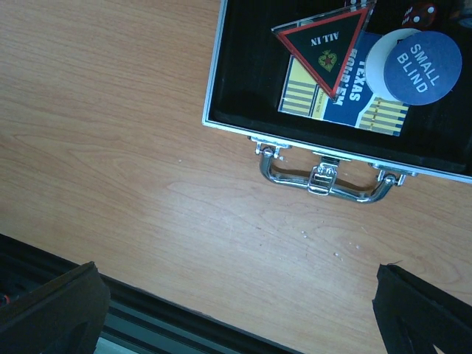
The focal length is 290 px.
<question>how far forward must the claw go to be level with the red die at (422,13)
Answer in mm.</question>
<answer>153</answer>
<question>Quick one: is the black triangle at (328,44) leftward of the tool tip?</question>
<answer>no</answer>
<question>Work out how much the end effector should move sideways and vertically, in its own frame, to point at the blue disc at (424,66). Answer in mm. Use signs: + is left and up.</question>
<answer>[-121, 55]</answer>
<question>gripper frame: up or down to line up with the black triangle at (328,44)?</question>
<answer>up</answer>
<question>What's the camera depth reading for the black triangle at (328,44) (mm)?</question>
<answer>201</answer>
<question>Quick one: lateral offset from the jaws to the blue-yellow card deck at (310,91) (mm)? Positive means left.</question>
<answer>-51</answer>
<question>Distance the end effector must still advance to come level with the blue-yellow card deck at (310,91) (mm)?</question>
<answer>150</answer>
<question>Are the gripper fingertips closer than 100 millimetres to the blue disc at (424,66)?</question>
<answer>no</answer>
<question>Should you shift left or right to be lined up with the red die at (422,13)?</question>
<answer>right</answer>
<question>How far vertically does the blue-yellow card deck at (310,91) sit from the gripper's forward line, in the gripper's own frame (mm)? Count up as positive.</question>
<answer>36</answer>
